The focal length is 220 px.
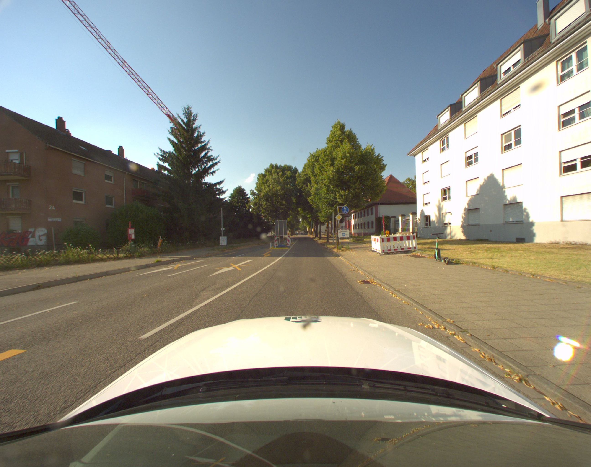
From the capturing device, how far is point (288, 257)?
556 inches

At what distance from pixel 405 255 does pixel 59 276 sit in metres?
15.5

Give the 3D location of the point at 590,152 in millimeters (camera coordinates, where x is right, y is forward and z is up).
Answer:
(15769, 11984, 4243)

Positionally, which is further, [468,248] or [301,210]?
[301,210]

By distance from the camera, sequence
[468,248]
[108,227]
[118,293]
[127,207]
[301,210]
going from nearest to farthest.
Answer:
[118,293] < [468,248] < [127,207] < [108,227] < [301,210]

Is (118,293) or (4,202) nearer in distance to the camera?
(118,293)

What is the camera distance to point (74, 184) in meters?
21.2

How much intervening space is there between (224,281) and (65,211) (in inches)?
917

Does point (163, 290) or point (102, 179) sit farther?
point (102, 179)

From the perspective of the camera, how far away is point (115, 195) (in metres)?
25.7

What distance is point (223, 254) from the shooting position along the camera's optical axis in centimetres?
1730

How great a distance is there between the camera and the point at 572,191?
41.7 ft

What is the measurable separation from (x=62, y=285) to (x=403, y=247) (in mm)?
15252

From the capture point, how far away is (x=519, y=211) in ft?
52.4

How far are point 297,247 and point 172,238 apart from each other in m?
15.2

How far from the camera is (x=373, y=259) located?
11.4 m

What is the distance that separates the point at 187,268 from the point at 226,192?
22.3 metres

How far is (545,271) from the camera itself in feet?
20.9

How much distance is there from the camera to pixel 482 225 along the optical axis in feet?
62.9

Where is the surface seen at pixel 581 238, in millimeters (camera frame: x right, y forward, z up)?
(15799, 12418, -359)

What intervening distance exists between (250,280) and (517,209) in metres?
19.9

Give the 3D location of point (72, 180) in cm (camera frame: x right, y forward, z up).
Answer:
(-2150, 2090, 487)

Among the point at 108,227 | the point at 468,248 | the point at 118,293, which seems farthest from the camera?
the point at 108,227
